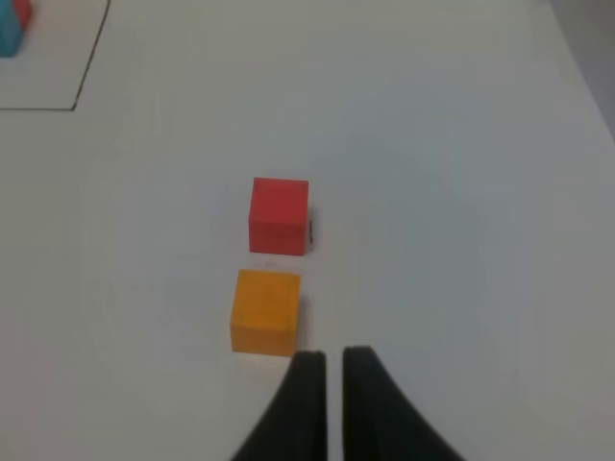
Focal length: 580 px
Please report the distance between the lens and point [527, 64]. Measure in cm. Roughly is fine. 61 cm
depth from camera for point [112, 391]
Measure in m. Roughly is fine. 0.36 m
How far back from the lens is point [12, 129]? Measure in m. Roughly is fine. 0.49 m
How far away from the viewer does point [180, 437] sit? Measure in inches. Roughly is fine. 14 in
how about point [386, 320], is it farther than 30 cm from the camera yes
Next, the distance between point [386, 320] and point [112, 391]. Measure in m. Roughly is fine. 0.18 m
